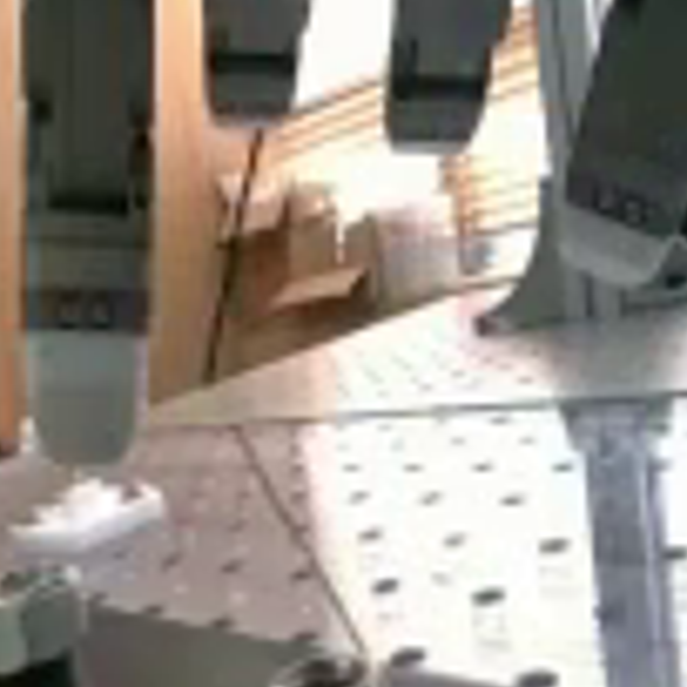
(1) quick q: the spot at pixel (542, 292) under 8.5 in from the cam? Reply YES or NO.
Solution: NO.
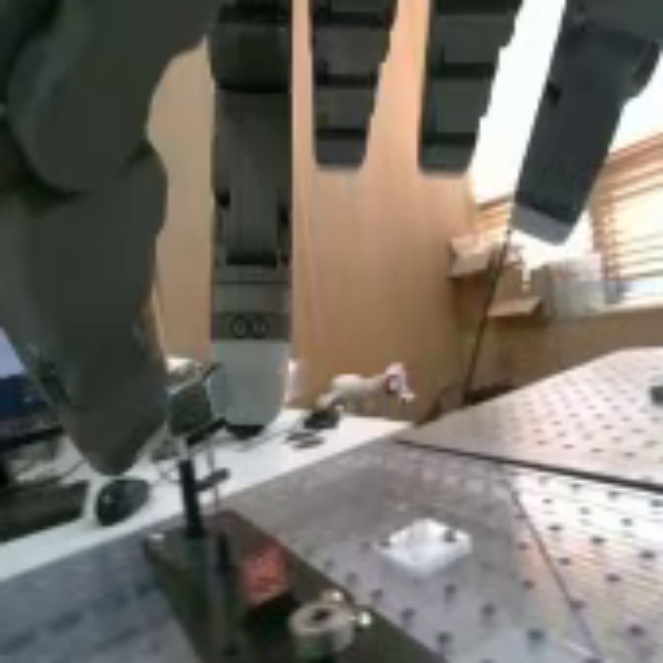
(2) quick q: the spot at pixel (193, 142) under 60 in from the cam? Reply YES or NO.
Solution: NO.
